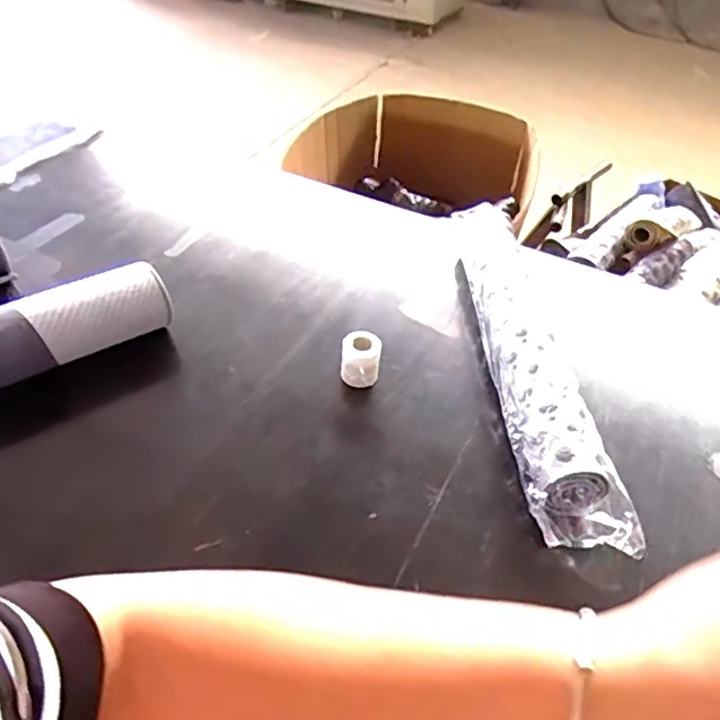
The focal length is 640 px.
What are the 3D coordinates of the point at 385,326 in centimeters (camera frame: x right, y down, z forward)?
(4.2, -5.5, 107.3)

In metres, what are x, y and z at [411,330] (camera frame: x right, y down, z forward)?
(0.084, -0.049, 1.050)

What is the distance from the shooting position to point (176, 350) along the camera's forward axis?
3.264 ft

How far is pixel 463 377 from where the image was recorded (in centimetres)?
98.3

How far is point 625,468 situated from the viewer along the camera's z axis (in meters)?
0.900

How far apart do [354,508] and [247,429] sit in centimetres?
19.0

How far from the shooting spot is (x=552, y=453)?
2.573 ft

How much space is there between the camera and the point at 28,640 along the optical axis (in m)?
0.263

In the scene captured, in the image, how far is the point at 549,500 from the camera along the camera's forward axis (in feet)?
2.551

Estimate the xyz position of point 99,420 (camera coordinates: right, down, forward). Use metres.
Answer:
(-0.393, 0.091, 0.973)

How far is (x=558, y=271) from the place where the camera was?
3.727ft

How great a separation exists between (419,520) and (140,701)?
55.7 cm

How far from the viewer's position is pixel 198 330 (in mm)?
1006

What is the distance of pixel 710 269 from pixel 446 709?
148.5 cm

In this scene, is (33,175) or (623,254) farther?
(623,254)

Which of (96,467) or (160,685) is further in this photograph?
(96,467)

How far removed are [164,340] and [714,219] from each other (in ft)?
5.248

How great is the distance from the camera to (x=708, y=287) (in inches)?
56.91

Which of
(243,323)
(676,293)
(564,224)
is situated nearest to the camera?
(243,323)

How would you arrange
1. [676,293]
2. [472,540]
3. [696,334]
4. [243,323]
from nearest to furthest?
[472,540] → [243,323] → [696,334] → [676,293]

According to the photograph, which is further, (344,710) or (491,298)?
(491,298)

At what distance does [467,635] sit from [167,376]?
800mm

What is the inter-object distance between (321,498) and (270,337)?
12.24 inches
